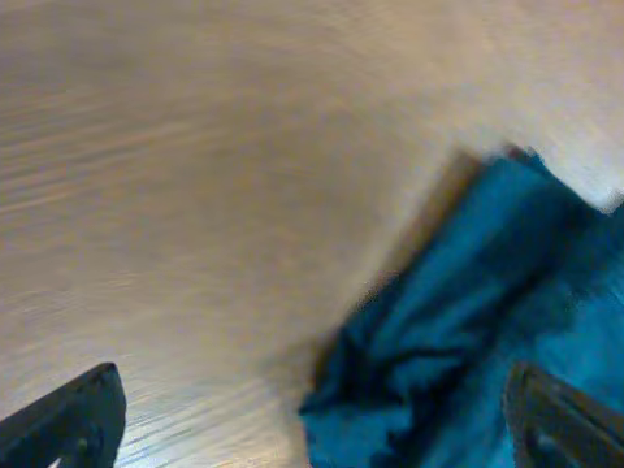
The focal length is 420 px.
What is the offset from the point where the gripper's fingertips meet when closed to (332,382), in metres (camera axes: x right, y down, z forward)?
(0.012, 0.058, 0.164)

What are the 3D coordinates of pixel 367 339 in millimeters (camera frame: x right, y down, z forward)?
(34, 65, 261)

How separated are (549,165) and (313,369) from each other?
20.0 centimetres

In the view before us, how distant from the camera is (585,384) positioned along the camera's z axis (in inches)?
10.90

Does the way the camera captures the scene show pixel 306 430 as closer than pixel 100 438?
No

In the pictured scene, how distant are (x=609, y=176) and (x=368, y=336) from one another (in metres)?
0.193

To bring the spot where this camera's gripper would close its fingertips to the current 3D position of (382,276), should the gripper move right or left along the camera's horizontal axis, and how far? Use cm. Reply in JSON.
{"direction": "right", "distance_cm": 4.4}

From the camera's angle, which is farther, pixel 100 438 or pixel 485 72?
pixel 485 72

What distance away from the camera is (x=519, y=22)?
26.5 cm

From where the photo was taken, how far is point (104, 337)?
24.4 cm

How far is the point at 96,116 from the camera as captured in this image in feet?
0.782

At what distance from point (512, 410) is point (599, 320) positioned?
0.231 m

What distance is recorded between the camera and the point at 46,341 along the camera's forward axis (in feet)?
0.790

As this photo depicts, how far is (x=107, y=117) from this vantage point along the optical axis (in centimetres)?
23.9

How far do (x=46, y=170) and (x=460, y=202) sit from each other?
245 millimetres

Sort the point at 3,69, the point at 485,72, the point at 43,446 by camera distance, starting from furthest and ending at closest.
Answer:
the point at 485,72 → the point at 3,69 → the point at 43,446

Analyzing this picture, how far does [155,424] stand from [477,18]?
317mm

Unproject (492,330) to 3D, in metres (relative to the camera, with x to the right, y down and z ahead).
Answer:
(0.115, 0.062, 0.267)

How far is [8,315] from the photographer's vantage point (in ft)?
0.780

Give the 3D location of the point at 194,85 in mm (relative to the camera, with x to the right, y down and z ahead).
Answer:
(-68, -86, 244)

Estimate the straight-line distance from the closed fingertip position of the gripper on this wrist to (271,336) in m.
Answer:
0.164

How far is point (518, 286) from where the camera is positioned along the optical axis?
26.9cm

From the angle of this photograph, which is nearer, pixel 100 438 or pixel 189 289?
pixel 100 438

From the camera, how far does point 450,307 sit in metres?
0.263

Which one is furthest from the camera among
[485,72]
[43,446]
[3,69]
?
[485,72]

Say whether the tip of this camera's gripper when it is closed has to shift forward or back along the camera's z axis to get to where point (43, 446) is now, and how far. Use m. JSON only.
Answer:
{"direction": "back", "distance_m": 0.027}

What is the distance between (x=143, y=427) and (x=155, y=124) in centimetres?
17.7
